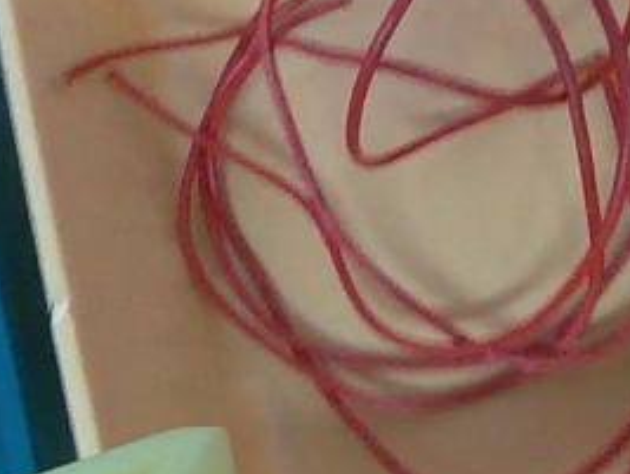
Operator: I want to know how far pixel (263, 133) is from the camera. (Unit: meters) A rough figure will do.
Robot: approximately 0.28 m
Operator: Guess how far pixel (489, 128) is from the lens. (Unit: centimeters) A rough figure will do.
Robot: approximately 25 cm
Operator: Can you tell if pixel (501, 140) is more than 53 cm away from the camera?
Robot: nope
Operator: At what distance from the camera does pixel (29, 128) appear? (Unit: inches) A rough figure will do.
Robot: approximately 9 in
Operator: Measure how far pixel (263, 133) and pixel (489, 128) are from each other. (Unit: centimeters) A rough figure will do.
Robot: approximately 7 cm
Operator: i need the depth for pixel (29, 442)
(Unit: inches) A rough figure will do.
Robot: approximately 9 in
